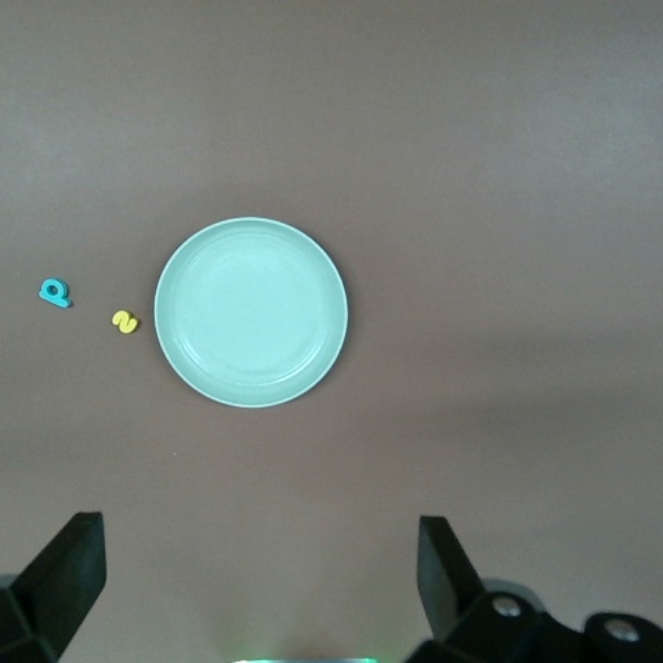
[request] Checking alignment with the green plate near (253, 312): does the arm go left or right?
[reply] left
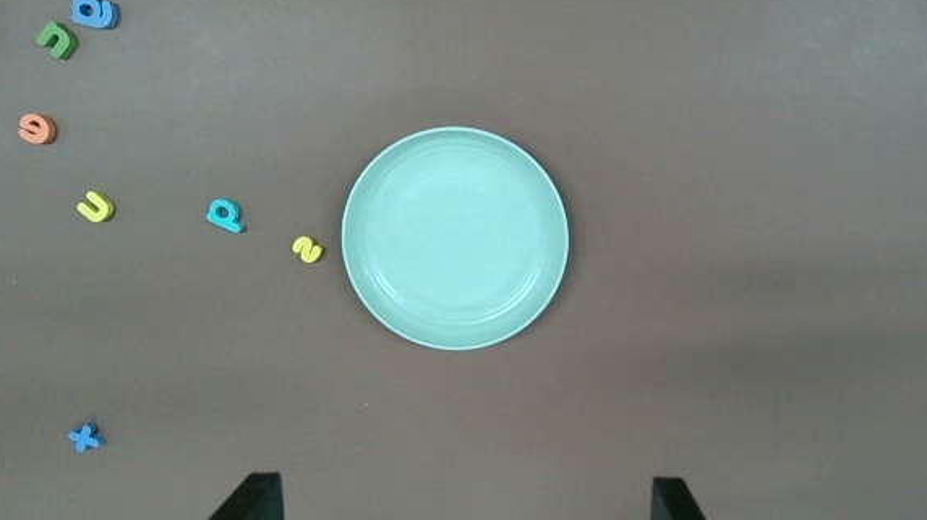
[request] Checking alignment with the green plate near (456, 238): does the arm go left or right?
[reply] left
